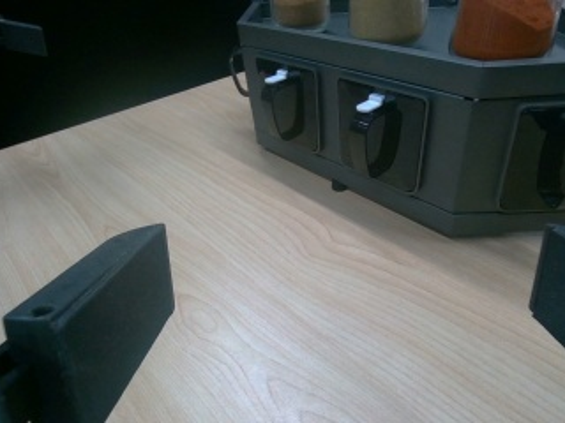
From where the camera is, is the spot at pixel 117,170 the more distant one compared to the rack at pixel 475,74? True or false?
true
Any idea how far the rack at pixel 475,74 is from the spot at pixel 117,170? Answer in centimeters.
Measured point to point, the rack at pixel 475,74 and the spot at pixel 117,170 are 40.5 cm apart.
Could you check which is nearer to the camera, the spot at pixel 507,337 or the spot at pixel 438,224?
Of the spot at pixel 507,337 and the spot at pixel 438,224, the lower depth value goes to the spot at pixel 507,337.
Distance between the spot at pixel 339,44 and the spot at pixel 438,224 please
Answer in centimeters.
The vector from the spot at pixel 339,44 to the spot at pixel 438,224 has a length of 16.6 cm.
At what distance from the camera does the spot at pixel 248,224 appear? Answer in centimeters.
From the lens, the spot at pixel 248,224 is about 36.1 cm away.
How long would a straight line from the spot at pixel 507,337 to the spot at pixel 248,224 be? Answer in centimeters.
distance from the spot at pixel 507,337 to the spot at pixel 248,224 is roughly 22.7 cm
